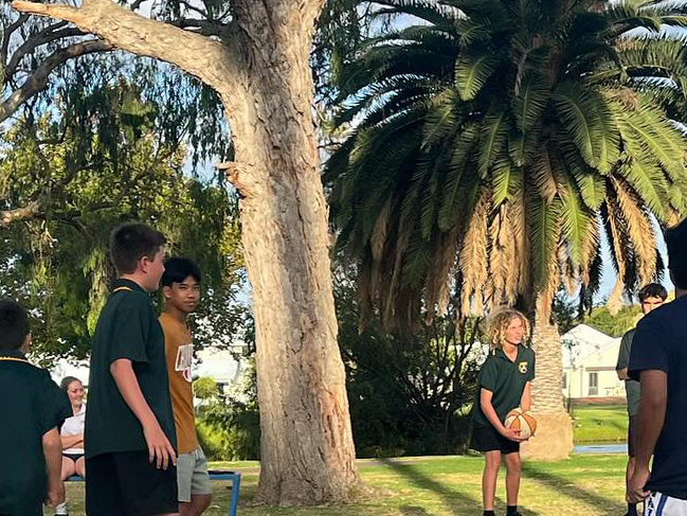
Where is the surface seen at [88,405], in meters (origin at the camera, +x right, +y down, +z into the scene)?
(-1.10, 0.63, 5.97)

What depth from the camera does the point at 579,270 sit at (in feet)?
75.7

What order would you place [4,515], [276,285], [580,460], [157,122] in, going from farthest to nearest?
[157,122] → [580,460] → [276,285] → [4,515]

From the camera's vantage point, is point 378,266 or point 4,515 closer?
point 4,515

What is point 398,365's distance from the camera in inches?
1082

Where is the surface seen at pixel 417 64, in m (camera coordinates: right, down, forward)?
(1.27, -3.32, 24.37)

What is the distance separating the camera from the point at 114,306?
6.00 m

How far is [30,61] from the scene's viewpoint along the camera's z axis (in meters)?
25.4

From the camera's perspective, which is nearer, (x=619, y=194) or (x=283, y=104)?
(x=283, y=104)

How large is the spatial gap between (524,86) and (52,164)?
9387mm

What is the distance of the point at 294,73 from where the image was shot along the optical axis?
14783 mm

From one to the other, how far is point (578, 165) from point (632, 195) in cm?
145

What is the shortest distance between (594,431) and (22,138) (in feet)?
54.7

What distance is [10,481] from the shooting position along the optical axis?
220 inches

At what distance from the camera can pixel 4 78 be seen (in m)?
23.6

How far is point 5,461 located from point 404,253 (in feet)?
62.0

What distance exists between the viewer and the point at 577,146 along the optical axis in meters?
22.9

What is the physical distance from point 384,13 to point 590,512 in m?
13.0

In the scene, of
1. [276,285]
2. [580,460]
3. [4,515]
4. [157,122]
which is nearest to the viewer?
[4,515]

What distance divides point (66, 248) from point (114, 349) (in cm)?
1942

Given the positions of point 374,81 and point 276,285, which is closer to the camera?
point 276,285

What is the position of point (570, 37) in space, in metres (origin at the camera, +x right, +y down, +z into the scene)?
(3.74, -3.63, 23.52)

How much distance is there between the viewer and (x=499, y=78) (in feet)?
77.5
